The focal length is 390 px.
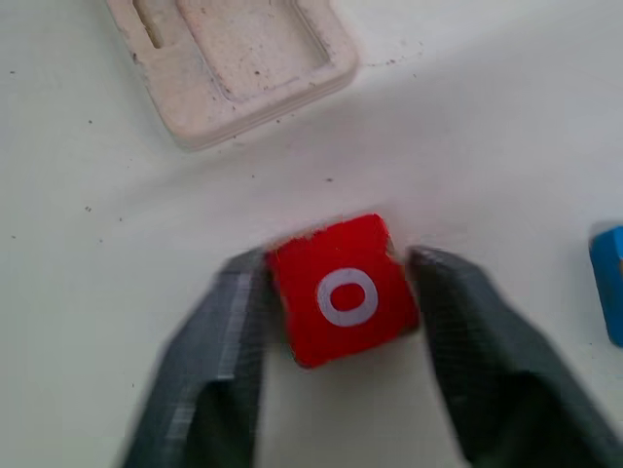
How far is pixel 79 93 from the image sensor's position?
0.361 feet

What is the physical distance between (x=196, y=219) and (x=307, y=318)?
4.0 centimetres

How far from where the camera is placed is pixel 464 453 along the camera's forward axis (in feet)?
0.234

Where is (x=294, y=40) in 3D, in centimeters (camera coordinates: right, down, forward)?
(-0.4, -5.6, 11.1)

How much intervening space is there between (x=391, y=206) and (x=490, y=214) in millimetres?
26

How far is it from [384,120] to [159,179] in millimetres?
64

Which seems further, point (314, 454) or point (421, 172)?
point (421, 172)

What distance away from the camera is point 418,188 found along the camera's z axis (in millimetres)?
105

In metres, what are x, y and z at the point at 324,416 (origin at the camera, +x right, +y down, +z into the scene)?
(0.004, 0.042, 0.087)

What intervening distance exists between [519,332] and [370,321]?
3.2 cm

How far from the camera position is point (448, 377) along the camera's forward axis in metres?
0.074

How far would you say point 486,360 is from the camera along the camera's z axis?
0.204ft

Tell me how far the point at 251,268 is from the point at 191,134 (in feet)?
0.147

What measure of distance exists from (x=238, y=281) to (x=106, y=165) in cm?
5.6

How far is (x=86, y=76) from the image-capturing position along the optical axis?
0.364 ft

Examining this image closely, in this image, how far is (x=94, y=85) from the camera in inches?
4.34

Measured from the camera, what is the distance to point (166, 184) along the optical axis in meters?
0.104

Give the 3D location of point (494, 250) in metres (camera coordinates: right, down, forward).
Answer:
(0.050, 0.004, 0.101)

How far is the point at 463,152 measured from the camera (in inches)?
4.21

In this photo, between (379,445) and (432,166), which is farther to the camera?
(432,166)

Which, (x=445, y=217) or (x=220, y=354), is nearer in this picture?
(x=220, y=354)
